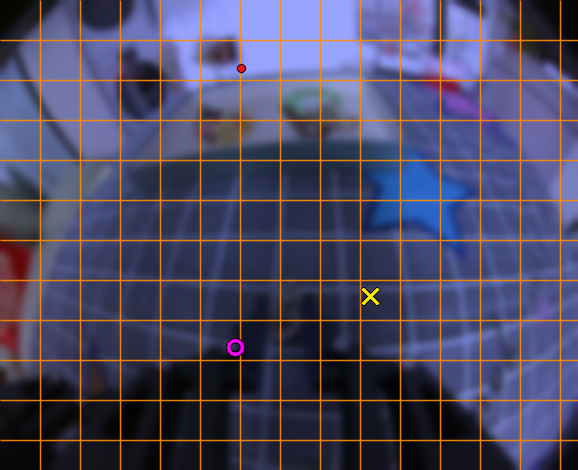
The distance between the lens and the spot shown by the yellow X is 12.6 cm.
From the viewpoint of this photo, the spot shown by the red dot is 136.8 cm away.
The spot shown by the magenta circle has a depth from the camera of 7.4 cm.
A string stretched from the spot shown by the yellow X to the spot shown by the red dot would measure 197.7 cm.
